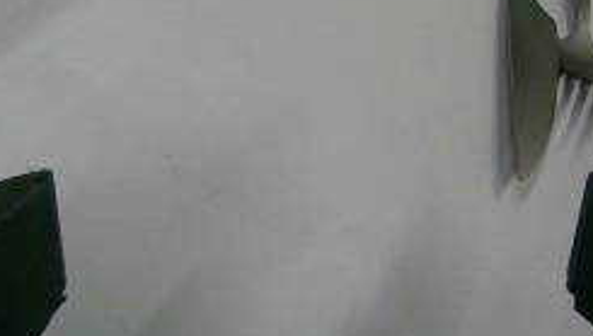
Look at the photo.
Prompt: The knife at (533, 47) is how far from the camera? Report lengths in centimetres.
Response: The depth is 20.5 cm.

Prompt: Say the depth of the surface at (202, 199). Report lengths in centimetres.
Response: Depth: 14.4 cm.

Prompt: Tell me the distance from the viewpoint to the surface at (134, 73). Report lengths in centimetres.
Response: Roughly 16.6 cm from the viewpoint.

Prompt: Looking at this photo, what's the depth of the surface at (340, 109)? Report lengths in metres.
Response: Roughly 0.174 m.

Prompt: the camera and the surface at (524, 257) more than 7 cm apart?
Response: yep

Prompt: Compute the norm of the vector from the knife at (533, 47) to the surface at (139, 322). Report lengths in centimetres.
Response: They're about 17.3 cm apart.

